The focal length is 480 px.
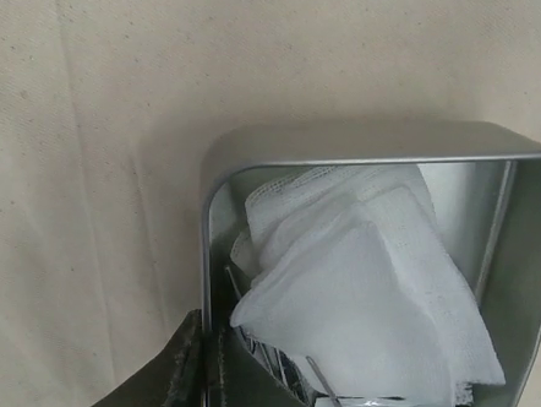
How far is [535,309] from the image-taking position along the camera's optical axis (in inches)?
5.34

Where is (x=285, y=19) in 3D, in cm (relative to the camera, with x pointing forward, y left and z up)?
(12.9, -0.4, 4.8)

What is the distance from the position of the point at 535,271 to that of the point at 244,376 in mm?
92

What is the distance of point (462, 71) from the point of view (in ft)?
0.480

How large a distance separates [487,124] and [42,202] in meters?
0.131

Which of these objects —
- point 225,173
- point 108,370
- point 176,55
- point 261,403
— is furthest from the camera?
point 108,370

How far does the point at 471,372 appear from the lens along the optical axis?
0.137m

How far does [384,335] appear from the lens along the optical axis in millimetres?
133

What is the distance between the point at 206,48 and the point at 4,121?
0.183 ft

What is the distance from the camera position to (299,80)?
0.136 m

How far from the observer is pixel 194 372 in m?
0.093

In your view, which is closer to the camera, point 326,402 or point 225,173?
point 225,173

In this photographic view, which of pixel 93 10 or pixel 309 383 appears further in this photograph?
pixel 309 383

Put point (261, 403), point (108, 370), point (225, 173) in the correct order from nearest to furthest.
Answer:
1. point (261, 403)
2. point (225, 173)
3. point (108, 370)

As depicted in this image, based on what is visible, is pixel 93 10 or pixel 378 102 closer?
pixel 93 10

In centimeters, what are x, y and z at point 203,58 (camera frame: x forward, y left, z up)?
(12.7, 1.8, 3.8)

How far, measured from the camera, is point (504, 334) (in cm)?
14.7

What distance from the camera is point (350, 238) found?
122mm

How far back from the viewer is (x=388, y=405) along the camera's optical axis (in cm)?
14.4

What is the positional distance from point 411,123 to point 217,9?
0.214 ft

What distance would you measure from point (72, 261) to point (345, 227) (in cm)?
8.0

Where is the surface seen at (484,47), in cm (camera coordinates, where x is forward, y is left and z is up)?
(14.6, -6.2, 4.5)

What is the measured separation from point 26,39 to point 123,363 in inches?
3.99
